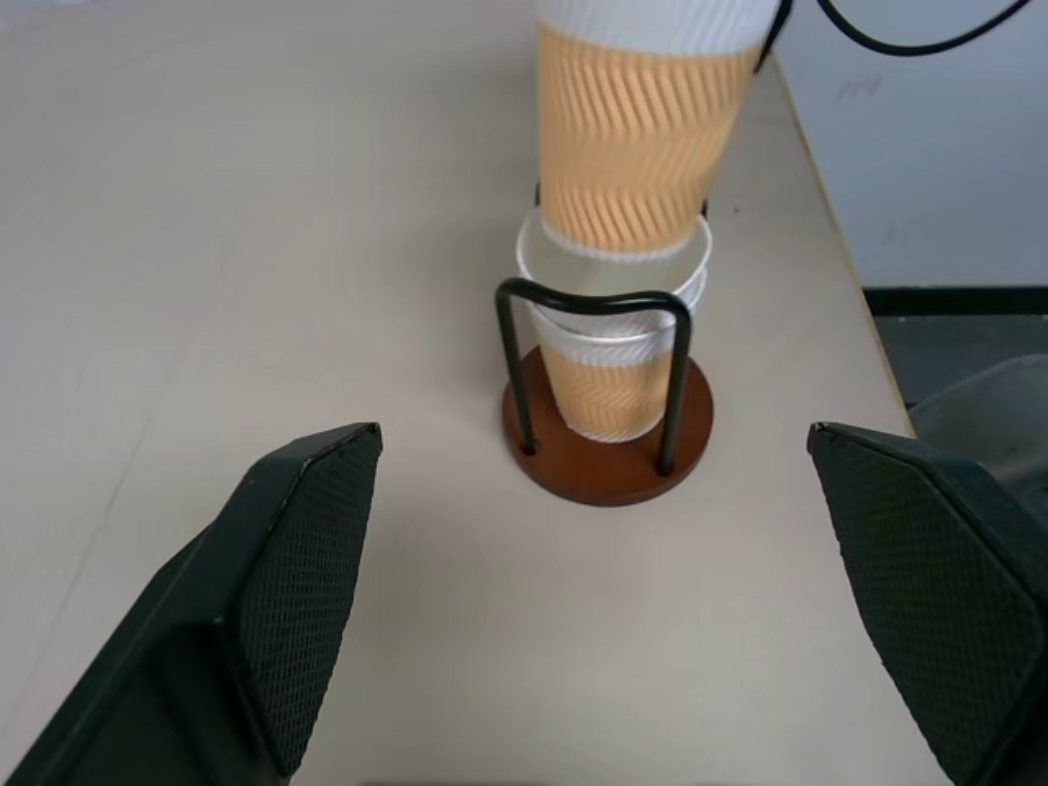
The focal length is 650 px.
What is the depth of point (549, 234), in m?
0.230
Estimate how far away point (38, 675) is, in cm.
27.3
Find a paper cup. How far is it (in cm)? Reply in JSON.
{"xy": [639, 97], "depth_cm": 16.5}
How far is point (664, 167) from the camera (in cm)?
18.5
